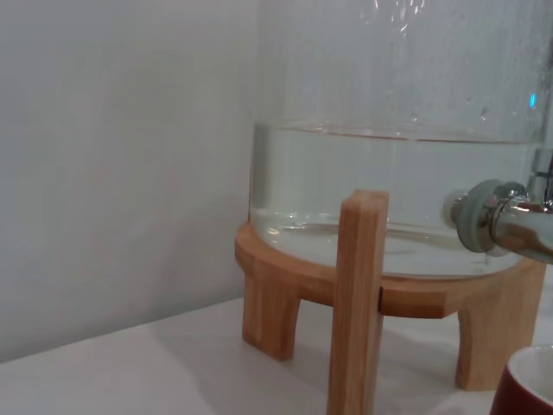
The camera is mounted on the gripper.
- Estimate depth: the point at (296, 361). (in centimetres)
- About 35.4 cm.
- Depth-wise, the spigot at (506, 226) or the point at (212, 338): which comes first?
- The spigot at (506, 226).
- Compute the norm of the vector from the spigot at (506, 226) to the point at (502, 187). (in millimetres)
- About 19 mm.
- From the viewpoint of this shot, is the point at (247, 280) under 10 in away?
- No.
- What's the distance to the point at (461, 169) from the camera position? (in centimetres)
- About 22.9 cm.
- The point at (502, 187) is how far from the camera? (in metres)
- About 0.224 m.
